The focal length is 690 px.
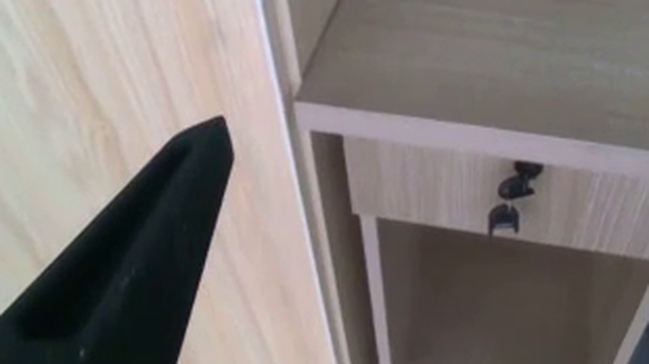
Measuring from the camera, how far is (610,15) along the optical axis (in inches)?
20.88

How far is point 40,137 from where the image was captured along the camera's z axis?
2.042 ft

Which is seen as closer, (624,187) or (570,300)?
(624,187)

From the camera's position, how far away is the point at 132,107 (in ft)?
1.84

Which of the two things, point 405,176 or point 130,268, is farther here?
point 405,176

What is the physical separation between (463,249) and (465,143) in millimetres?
592

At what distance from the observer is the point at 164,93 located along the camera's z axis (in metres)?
0.54

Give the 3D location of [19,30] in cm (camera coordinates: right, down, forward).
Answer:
(-21.2, -10.8, 52.9)

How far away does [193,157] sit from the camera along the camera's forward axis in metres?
0.12

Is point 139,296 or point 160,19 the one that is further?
point 160,19

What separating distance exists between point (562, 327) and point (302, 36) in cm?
65.2

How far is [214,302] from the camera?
77.0 centimetres

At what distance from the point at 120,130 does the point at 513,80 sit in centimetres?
31.6

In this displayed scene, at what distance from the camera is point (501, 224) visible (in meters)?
0.52

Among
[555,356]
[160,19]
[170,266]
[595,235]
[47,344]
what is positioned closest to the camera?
[47,344]

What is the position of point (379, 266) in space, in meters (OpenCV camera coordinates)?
(0.059, 0.086, 0.691)

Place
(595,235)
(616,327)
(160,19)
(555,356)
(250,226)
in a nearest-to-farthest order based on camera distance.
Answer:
(160,19) → (595,235) → (250,226) → (616,327) → (555,356)

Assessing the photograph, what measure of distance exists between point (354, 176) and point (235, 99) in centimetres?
11.6

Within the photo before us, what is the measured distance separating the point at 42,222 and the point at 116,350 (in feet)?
2.26

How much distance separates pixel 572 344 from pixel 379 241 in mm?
440

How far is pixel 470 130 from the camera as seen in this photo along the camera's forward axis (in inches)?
18.62

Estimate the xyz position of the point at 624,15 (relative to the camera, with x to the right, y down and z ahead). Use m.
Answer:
(0.244, -0.134, 0.528)

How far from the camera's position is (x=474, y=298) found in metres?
1.00
